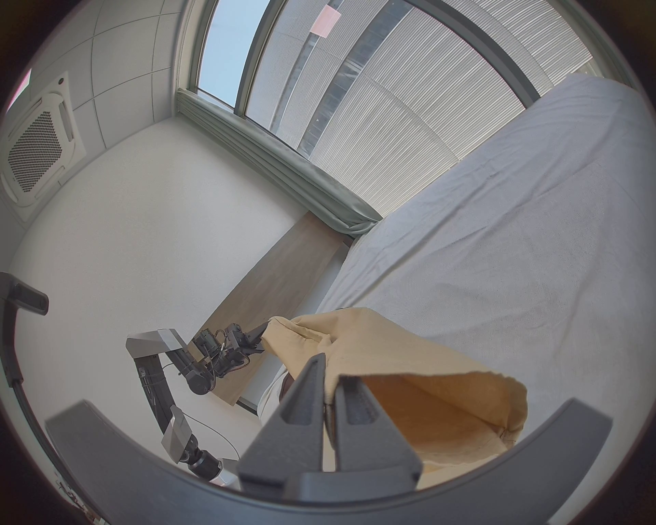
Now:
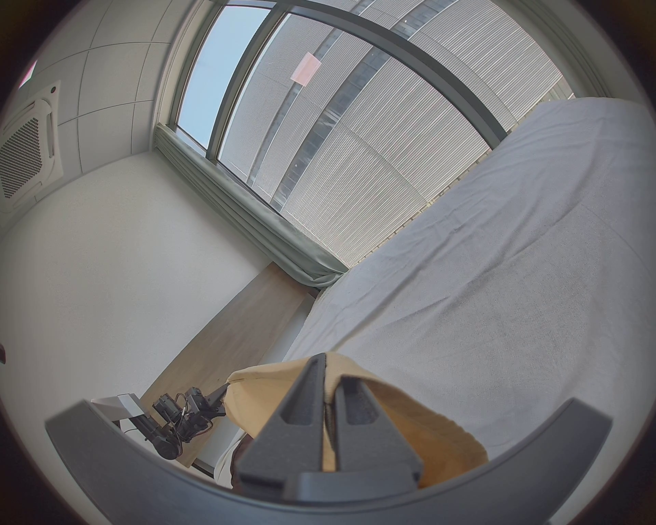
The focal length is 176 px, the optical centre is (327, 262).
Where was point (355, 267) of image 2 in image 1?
[390, 214]
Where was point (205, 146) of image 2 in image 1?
[231, 104]
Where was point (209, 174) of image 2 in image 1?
[241, 129]
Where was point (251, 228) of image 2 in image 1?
[287, 179]
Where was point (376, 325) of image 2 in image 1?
[419, 256]
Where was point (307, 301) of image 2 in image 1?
[343, 249]
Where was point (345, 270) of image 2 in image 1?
[380, 218]
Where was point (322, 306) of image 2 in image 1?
[359, 251]
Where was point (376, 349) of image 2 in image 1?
[421, 273]
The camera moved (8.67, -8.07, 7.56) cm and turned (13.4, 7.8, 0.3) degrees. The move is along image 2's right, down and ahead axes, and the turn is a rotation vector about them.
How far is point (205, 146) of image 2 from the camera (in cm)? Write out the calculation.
Match in image 1: (231, 104)
Lens distortion: too large to triangulate
Estimated depth ≈ 135.3 cm
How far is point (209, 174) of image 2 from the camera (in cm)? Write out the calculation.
Match in image 1: (241, 129)
Lens distortion: too large to triangulate
Estimated depth ≈ 121.2 cm
